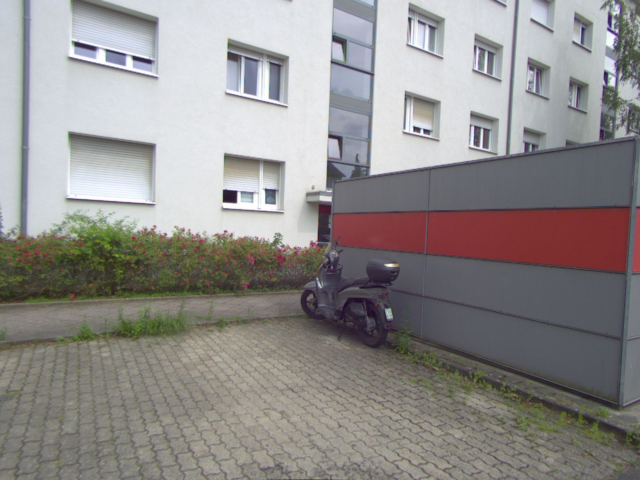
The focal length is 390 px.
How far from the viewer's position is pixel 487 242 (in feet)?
14.8

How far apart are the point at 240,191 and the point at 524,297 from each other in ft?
26.2

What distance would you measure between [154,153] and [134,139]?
517mm

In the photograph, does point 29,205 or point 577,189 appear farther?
point 29,205

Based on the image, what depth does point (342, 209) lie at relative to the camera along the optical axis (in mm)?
6859

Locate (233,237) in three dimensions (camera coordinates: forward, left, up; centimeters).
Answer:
(1013, 225, 7)

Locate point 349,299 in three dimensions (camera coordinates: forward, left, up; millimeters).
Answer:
(5475, -403, -792)

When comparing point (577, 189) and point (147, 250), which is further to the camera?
point (147, 250)

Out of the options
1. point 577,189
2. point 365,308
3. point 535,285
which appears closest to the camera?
point 577,189

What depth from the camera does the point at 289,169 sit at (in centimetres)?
1097

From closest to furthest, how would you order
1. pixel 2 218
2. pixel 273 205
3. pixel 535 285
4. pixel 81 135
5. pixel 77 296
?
pixel 535 285, pixel 77 296, pixel 2 218, pixel 81 135, pixel 273 205

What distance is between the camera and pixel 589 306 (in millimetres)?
3659

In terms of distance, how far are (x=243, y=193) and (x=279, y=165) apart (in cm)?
131

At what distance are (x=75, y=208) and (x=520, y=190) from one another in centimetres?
839

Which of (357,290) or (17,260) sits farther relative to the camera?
(17,260)

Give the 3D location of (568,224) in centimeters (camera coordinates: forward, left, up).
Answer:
(382, -236, 14)

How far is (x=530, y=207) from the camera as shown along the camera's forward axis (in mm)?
4103

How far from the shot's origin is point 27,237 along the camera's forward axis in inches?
284

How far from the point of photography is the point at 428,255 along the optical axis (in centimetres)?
526

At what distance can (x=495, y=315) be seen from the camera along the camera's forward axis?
14.4 feet

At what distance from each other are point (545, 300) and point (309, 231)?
26.0 ft

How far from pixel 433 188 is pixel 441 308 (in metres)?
1.47

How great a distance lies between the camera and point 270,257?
28.6ft
